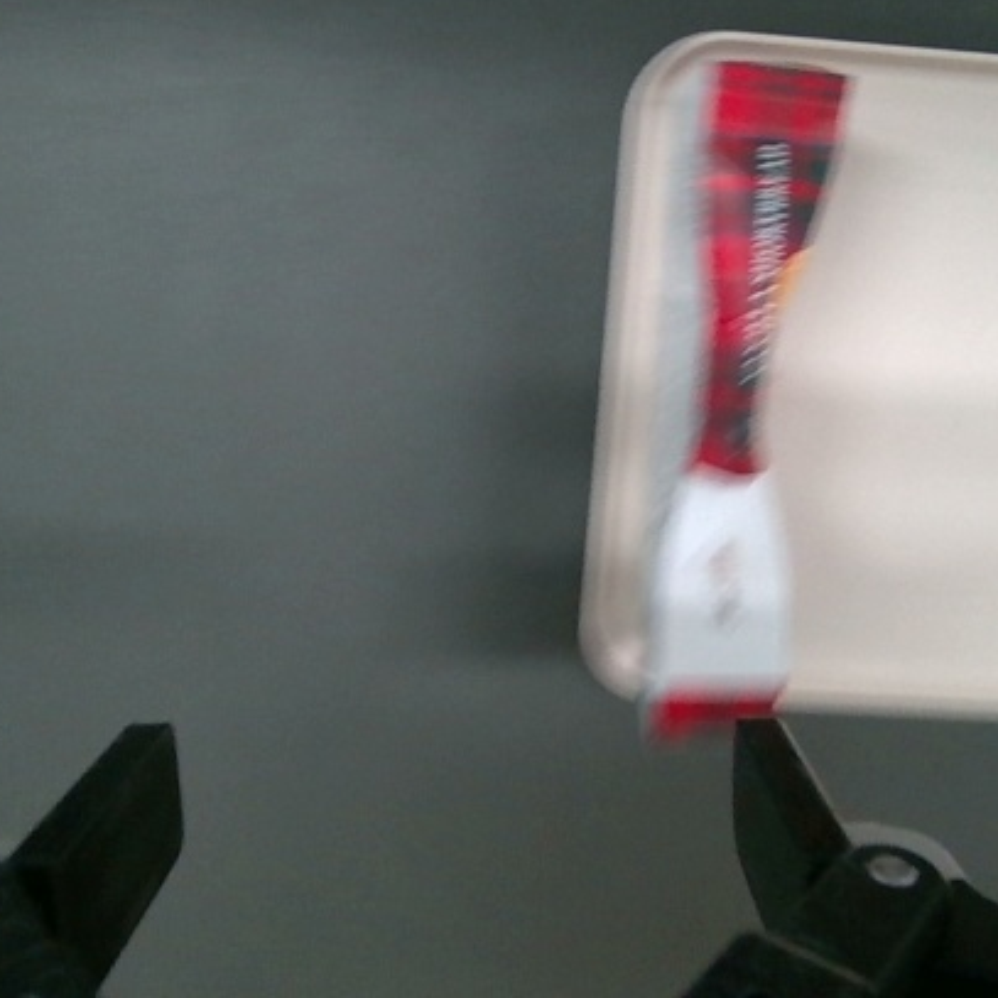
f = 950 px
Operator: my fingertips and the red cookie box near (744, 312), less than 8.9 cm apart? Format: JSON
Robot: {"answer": false}
